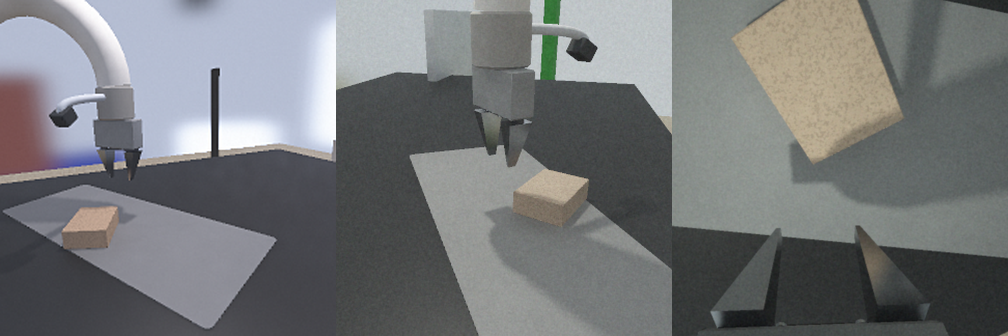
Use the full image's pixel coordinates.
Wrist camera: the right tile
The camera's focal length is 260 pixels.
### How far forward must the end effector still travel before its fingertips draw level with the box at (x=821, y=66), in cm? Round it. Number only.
6

